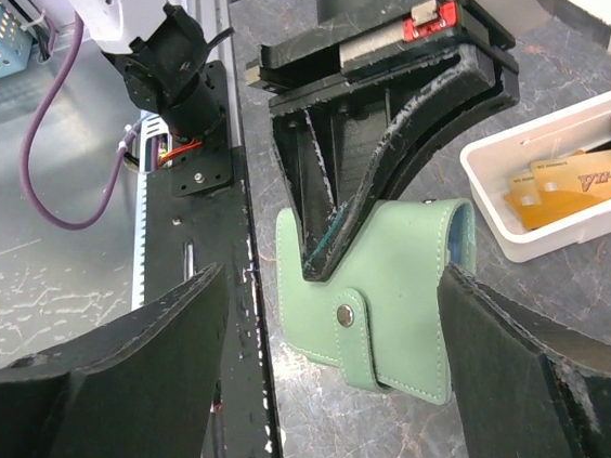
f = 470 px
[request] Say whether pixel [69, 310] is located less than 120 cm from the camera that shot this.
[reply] yep
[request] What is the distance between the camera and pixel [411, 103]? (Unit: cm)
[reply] 16.8 cm.
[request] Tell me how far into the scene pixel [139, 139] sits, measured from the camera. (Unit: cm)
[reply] It's about 58.9 cm away.
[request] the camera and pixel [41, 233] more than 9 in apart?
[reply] yep
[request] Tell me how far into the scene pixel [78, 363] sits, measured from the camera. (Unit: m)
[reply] The camera is 0.075 m from pixel [78, 363].
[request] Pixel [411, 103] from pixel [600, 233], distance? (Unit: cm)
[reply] 28.4 cm
